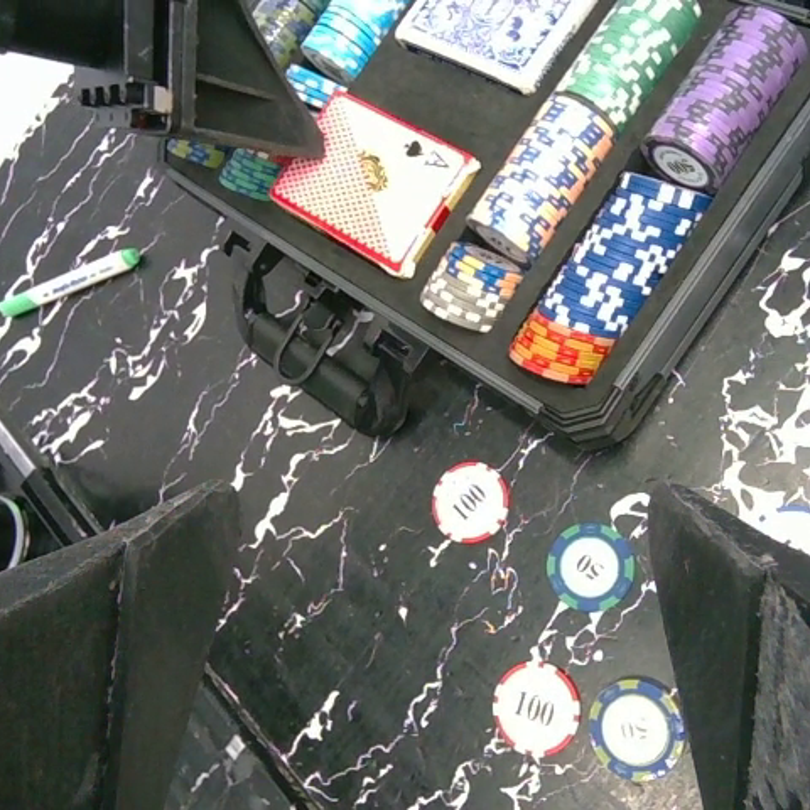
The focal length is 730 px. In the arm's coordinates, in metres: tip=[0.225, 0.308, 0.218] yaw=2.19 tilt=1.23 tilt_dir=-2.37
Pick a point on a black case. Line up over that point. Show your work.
Black case: pixel (437, 97)
Going straight down, the gripper lands at: (627, 581)
Error right in the picture: about -0.066 m
Error up in the picture: about 0.236 m
Picture right, in the arm's axes = (cos(yaw), sin(yaw)) = (cos(2.19), sin(2.19)) = (-0.580, 0.814)
Picture up, in the arm's axes = (-sin(yaw), cos(yaw)) = (-0.814, -0.580)
Move = error right * picture right + error up * picture up = -0.066 * (-0.580, 0.814) + 0.236 * (-0.814, -0.580) = (-0.154, -0.191) m
Goal = tip + move = (0.225, 0.308) + (-0.154, -0.191) = (0.071, 0.117) m
Distance to move = sqrt((-0.154)^2 + (-0.191)^2) = 0.245 m
Already lined up (within 0.02 m)? 0.245 >= 0.02, so no
